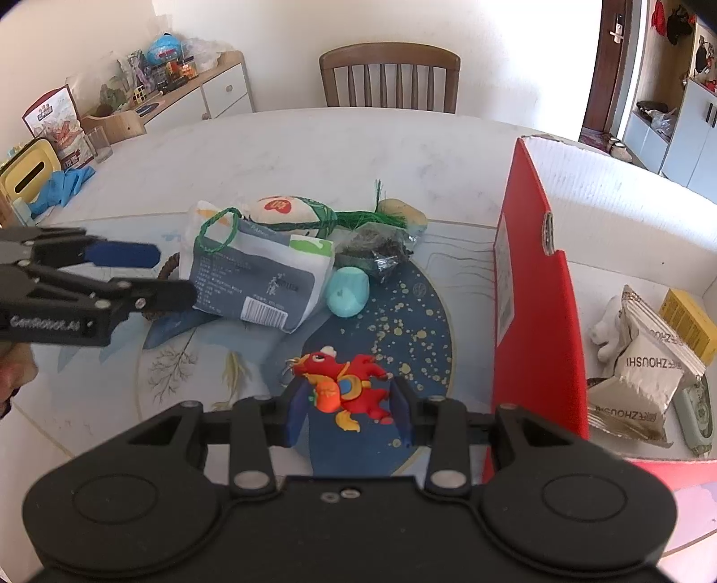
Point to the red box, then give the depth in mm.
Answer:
(533,314), 145 mm

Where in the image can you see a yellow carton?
(686, 314)

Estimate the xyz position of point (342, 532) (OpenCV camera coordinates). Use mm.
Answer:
(-1, 36, 44)

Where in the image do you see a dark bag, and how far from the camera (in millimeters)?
(377, 251), 252 millimeters

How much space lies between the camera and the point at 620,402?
0.146 meters

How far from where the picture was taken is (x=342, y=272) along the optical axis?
23.8cm

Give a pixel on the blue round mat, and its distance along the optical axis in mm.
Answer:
(403, 314), 242 mm

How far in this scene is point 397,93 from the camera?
3.181ft

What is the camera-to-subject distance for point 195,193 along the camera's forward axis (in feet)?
1.244

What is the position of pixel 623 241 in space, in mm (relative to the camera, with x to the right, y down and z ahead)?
(239, -56, 217)

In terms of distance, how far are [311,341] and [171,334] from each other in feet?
0.397

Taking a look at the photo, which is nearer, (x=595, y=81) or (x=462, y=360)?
(x=462, y=360)

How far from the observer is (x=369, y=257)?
0.249m

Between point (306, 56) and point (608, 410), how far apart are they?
4.177ft

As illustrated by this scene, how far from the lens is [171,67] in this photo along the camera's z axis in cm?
77.7

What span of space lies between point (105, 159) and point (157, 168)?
28.4 cm

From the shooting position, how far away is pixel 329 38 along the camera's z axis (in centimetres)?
87.4

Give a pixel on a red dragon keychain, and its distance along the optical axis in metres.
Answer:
(345, 386), 0.142 metres

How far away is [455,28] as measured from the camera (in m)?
0.769

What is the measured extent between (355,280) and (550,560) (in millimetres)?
211

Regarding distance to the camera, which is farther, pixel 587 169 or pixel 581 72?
pixel 581 72
